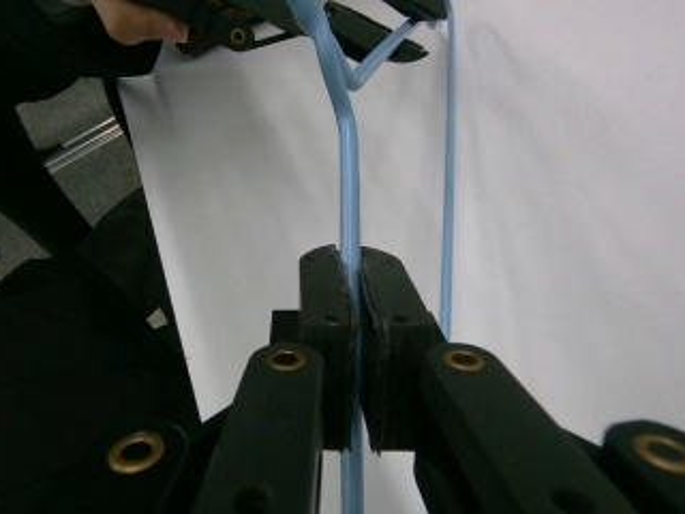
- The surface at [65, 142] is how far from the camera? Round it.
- About 129 cm
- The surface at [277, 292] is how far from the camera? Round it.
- About 24 cm
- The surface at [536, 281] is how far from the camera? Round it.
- About 22 cm
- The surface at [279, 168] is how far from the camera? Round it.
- About 28 cm
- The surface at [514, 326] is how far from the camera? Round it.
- About 21 cm
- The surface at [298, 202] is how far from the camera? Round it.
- About 26 cm
